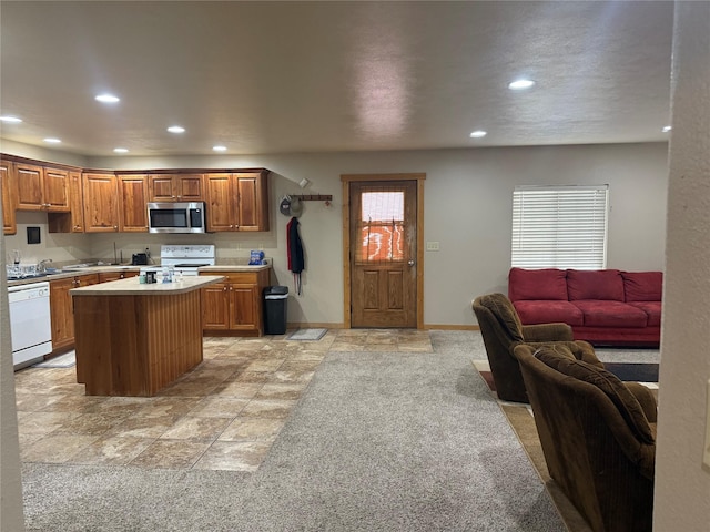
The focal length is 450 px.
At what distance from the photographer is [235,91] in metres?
3.49

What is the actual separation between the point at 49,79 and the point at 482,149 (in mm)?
4916

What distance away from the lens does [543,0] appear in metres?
2.12

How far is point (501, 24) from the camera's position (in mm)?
2371

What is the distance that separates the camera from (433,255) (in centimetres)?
633

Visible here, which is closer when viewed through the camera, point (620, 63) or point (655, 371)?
point (620, 63)

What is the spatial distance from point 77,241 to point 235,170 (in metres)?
2.57

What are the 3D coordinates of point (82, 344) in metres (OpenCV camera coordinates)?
(-2.39, 0.69, 3.92)

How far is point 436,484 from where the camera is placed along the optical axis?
2.54 m

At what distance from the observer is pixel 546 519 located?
222cm

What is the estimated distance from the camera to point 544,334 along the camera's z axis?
3867mm

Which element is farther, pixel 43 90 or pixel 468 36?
pixel 43 90

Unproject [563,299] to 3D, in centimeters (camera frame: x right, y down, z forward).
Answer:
(265, 43, 569)

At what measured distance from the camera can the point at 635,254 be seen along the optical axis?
6047 millimetres

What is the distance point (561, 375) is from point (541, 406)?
31 cm

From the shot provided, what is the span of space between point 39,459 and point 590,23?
4186 millimetres

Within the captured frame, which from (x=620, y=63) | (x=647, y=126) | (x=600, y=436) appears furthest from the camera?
(x=647, y=126)

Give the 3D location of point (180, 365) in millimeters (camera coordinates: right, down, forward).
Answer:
(-1726, 981, 4402)

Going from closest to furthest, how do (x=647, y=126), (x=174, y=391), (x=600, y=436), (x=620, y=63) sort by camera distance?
(x=600, y=436), (x=620, y=63), (x=174, y=391), (x=647, y=126)

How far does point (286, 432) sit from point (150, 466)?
0.90 metres

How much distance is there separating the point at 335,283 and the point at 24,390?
3.76m

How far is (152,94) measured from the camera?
355cm

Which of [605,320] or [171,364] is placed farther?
[605,320]
